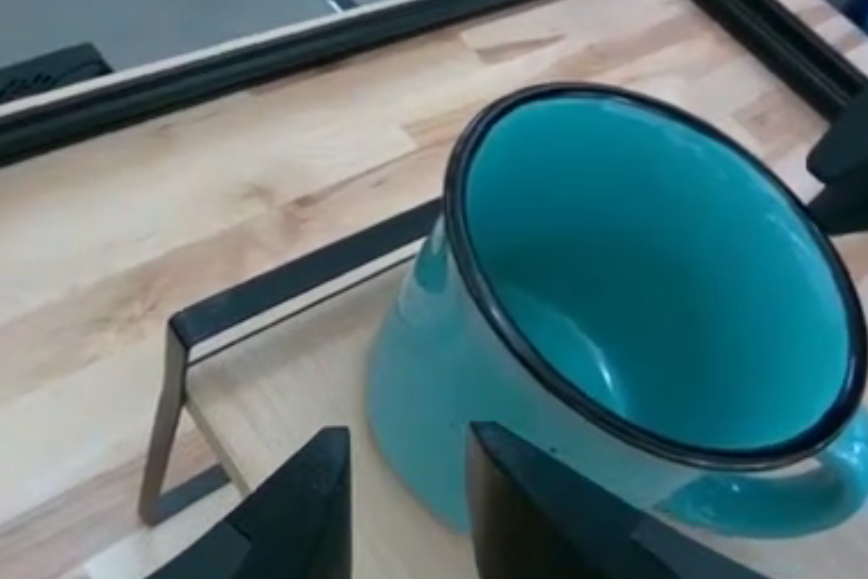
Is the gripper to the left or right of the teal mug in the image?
Left
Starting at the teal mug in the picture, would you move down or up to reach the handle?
Down
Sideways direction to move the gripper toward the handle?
Right
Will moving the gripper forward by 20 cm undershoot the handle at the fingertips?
No
